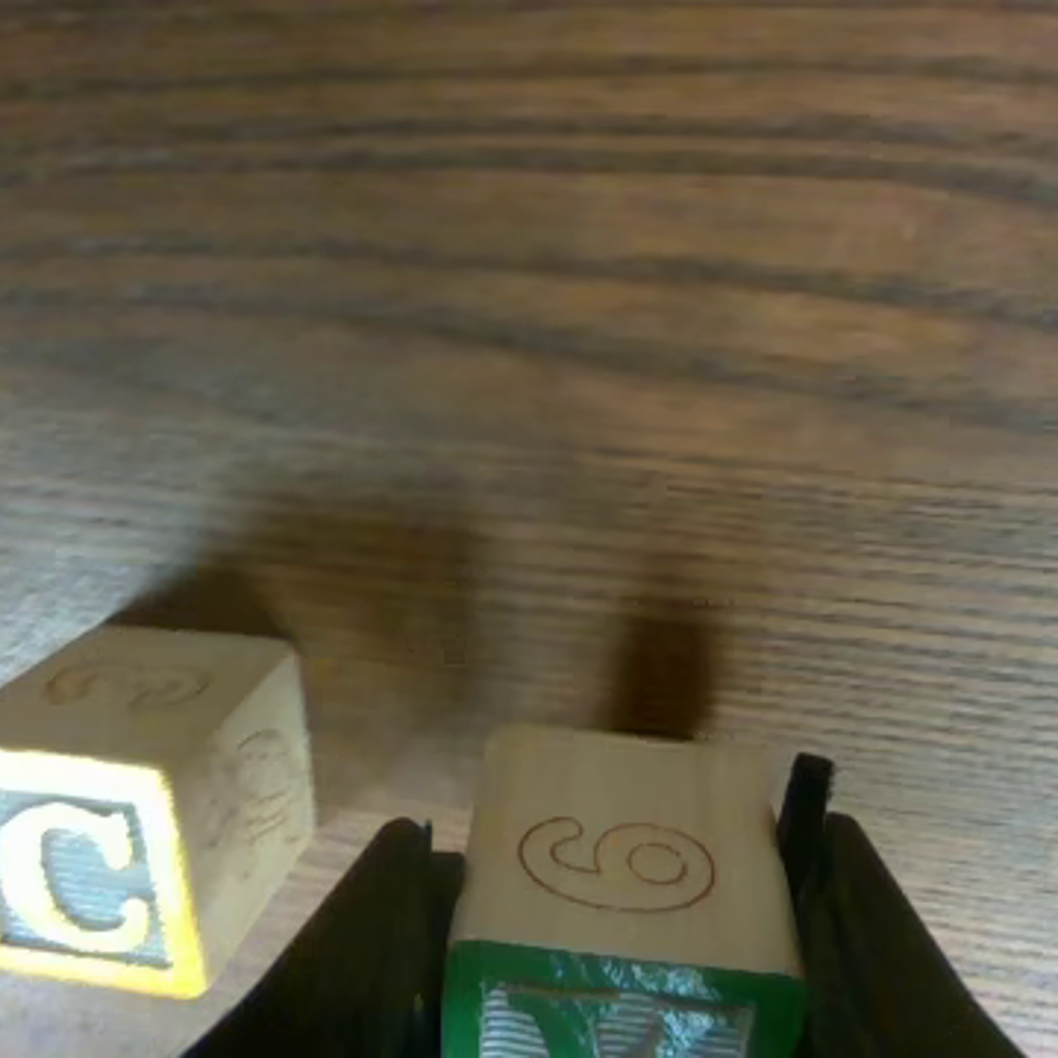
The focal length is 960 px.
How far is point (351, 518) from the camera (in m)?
0.115
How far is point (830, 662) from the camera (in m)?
0.110
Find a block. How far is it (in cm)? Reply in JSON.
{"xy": [119, 777], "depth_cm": 9.6}
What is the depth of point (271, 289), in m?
0.108
